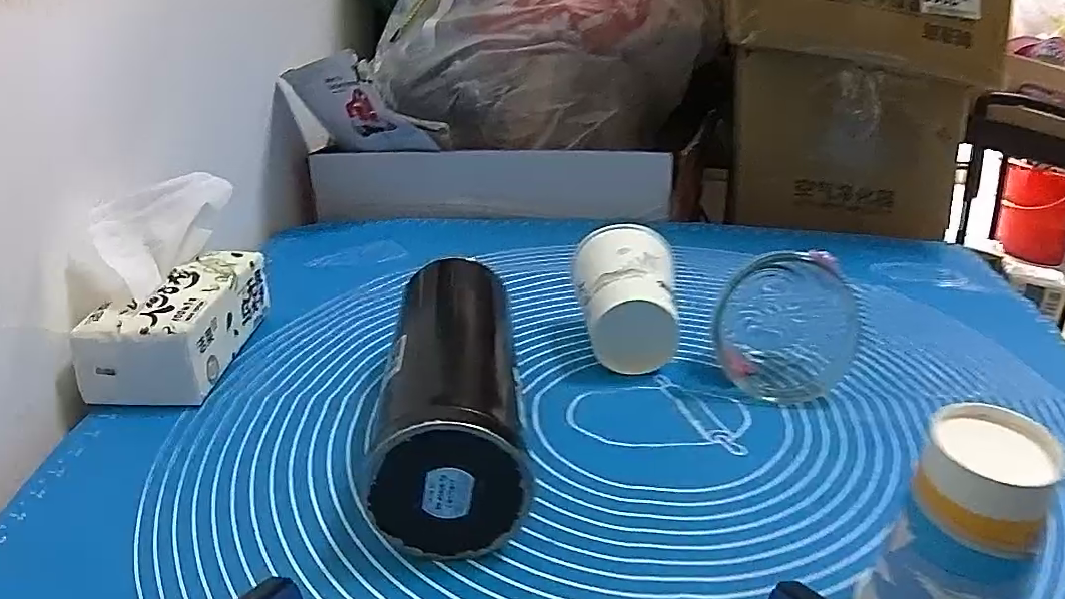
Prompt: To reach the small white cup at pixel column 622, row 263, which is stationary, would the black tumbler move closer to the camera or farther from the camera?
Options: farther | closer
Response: farther

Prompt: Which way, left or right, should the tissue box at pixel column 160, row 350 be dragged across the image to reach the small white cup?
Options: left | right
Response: right

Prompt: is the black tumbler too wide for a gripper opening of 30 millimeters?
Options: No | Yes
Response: Yes

